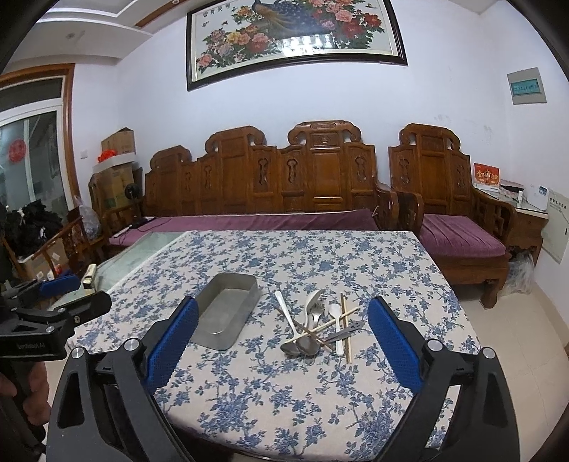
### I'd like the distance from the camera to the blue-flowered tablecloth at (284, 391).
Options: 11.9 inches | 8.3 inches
11.9 inches

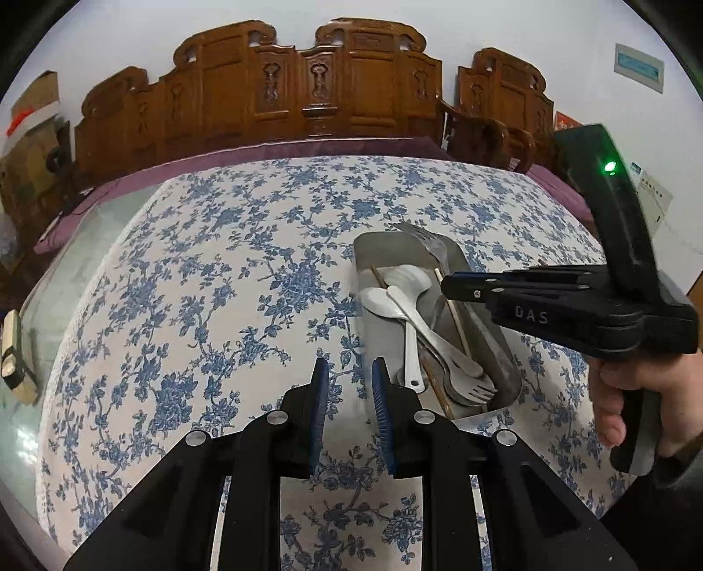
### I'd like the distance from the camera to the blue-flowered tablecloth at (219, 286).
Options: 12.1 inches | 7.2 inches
12.1 inches

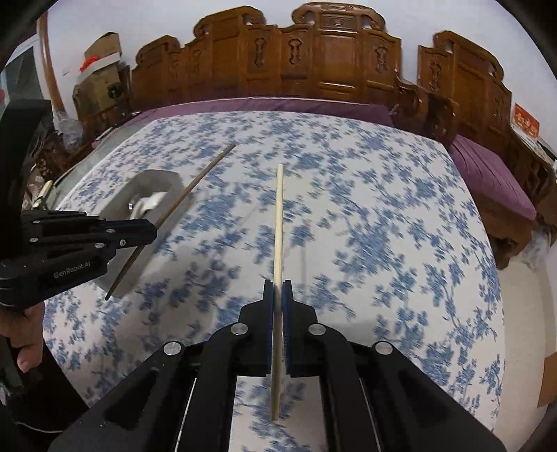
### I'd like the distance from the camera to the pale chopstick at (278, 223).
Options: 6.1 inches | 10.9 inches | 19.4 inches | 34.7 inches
6.1 inches

